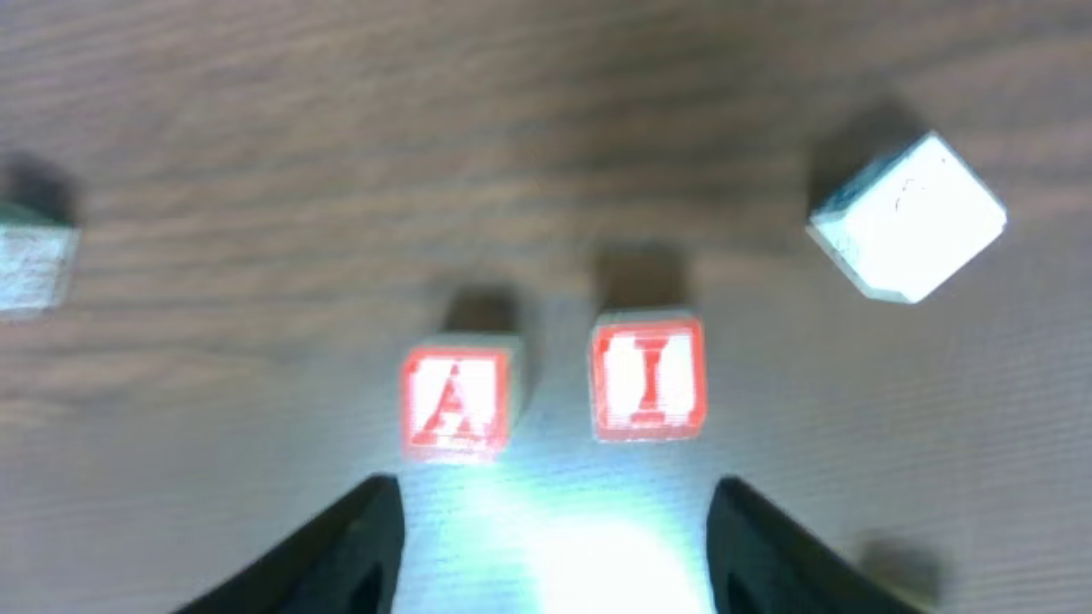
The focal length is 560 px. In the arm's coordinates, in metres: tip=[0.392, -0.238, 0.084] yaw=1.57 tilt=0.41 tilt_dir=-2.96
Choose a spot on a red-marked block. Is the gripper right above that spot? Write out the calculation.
Red-marked block: pixel (650, 406)
Where the gripper would land: (567, 392)
Offset right in the image ≈ 0.024 m
Offset up in the image ≈ 0.003 m
Image right, in the arm's axes = (cos(yaw), sin(yaw)) = (cos(1.57), sin(1.57)) = (0.001, 1.000)
Image up, in the arm's axes = (-sin(yaw), cos(yaw)) = (-1.000, 0.001)
Move = offset right × image right + offset up × image up = 0.024 × (0.001, 1.000) + 0.003 × (-1.000, 0.001) = (-0.003, 0.024) m
Goal = tip + move = (0.392, -0.238) + (-0.003, 0.024) = (0.389, -0.214) m
Distance to move = √((-0.003)² + 0.024²) = 0.024 m
Lined up (within 0.02 m)? 0.024 ≥ 0.02, so no
